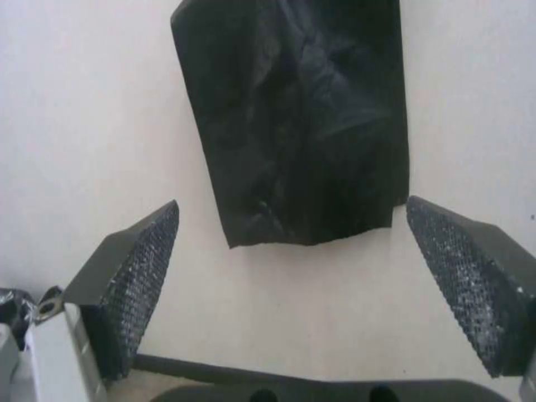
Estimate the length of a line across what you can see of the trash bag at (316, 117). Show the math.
True size: about 31.1 cm
Endpoints: (197, 125), (405, 112)
Apparent size = sqrt((405 - 197)^2 + (125 - 112)^2) = 208 px
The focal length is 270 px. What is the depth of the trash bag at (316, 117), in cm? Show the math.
Distance = focal length * true size / apparent size = 270 * 31.1 / 208 = 40.4 cm
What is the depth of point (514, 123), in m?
0.360
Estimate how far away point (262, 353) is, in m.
0.715
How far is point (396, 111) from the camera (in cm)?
38.4
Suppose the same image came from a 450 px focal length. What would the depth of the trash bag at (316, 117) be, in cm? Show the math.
Distance = focal length * true size / apparent size = 450 * 31.1 / 208 = 67.3 cm
